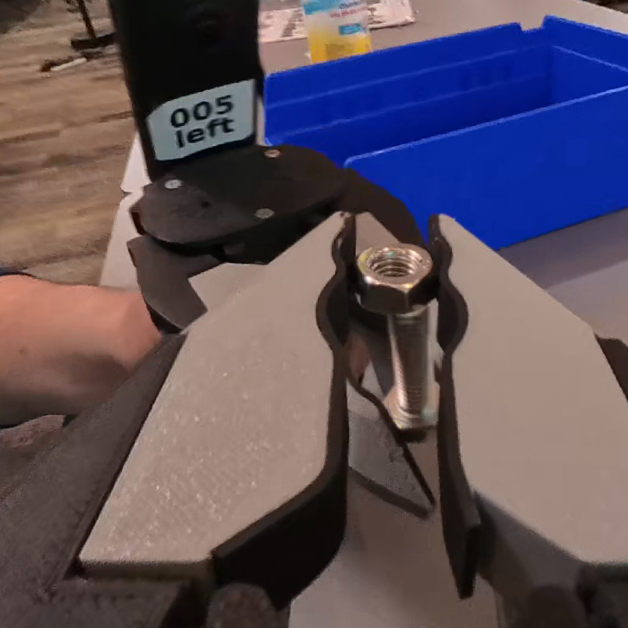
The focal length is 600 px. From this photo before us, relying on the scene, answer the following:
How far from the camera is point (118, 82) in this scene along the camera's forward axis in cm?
394.8

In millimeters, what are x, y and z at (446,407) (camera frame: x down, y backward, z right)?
(12, -82, 19)

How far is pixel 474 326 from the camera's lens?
9.5 centimetres

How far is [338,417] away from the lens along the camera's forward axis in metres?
0.081

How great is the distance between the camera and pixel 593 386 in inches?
3.22

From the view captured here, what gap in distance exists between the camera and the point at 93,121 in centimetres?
344.4

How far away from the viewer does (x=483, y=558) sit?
0.072m

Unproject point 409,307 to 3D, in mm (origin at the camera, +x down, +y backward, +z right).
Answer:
(-2, -121, 20)

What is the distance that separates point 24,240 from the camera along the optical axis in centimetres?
238.6

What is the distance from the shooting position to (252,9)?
193 millimetres

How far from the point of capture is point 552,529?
65 millimetres

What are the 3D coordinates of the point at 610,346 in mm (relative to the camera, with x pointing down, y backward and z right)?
(5, -89, 46)
